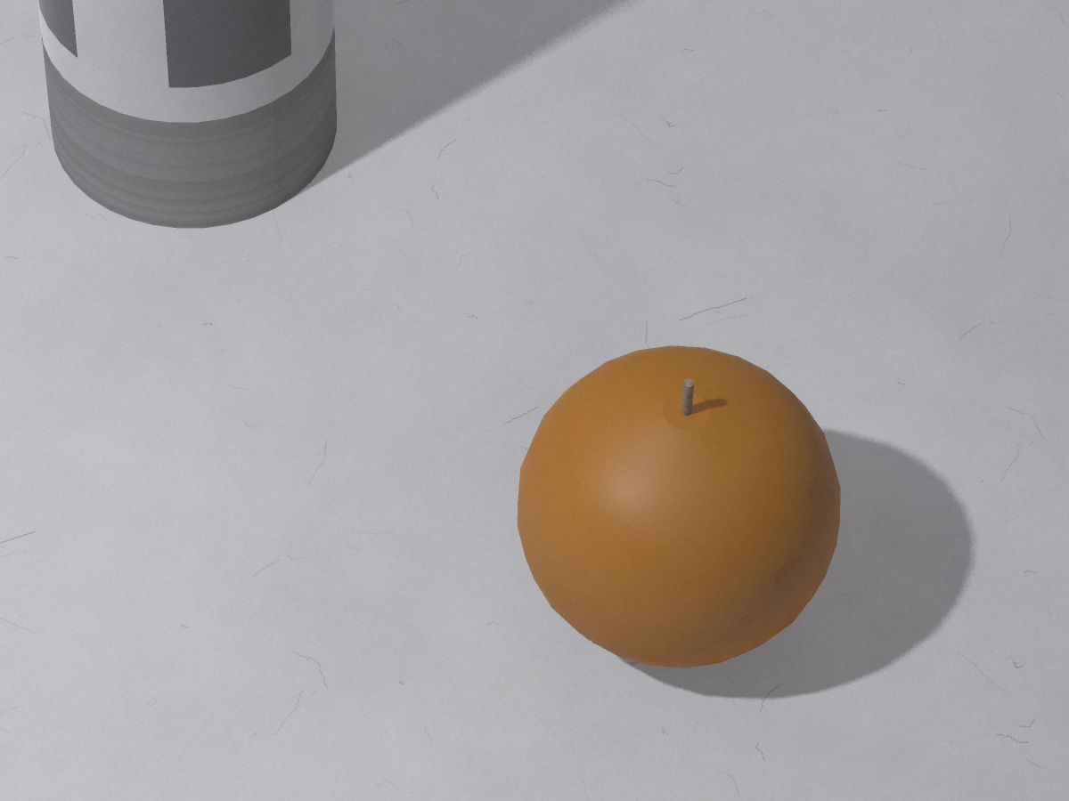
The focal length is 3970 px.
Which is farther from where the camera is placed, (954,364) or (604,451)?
(954,364)

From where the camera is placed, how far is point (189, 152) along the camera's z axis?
3.323 feet

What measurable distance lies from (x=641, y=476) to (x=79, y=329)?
0.599 ft

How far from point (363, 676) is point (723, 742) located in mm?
87

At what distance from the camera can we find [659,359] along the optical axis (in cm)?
92.4

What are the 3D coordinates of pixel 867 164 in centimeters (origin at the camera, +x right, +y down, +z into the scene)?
(8.8, -6.3, 105.5)

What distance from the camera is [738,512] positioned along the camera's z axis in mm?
900

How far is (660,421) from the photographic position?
90.6 cm

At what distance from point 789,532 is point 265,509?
0.143m

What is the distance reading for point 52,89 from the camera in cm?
102.8

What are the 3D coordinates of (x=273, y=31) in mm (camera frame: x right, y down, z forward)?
(-65, -92, 991)

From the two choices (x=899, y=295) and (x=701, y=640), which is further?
(x=899, y=295)

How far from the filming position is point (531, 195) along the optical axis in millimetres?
1045

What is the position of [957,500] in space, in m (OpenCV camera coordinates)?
(0.105, 0.025, 0.983)

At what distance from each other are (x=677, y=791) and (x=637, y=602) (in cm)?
5.0

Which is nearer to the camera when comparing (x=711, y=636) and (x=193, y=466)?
(x=711, y=636)

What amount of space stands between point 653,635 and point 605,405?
0.054 metres

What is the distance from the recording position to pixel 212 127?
1.007 metres

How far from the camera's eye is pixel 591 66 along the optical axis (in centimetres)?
107.6

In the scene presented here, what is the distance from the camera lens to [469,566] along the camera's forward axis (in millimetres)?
966

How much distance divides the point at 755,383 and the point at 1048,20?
0.218m
